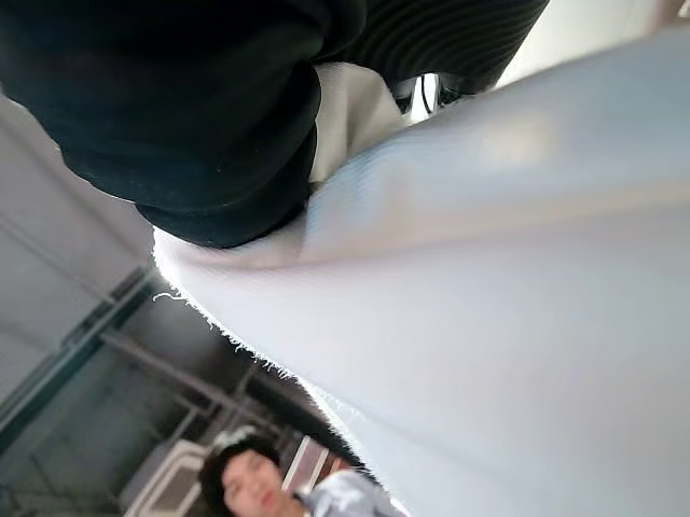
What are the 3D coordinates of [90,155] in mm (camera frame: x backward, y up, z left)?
(-60, 21, 42)

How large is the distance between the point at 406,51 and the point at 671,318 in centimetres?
7.3

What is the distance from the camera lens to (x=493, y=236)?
0.206ft

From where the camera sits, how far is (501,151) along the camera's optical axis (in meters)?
0.06

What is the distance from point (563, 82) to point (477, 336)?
0.159ft

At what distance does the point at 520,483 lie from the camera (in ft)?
0.20

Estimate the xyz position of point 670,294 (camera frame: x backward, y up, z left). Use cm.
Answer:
(-5.2, -0.3, -5.3)

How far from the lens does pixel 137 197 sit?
0.216 feet

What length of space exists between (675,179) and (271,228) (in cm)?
7.1

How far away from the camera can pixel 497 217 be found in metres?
0.06

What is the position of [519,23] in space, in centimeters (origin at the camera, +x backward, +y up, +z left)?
(-7.7, 5.7, -4.3)

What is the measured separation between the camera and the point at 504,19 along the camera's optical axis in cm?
7.5

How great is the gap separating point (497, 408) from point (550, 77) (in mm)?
61

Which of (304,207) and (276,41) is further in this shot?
(304,207)

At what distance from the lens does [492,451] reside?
0.06 meters

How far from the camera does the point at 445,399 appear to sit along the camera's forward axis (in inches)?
2.49

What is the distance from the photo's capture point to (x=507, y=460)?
6.0cm

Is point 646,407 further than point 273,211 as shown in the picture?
No

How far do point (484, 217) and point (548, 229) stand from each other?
1.1 centimetres
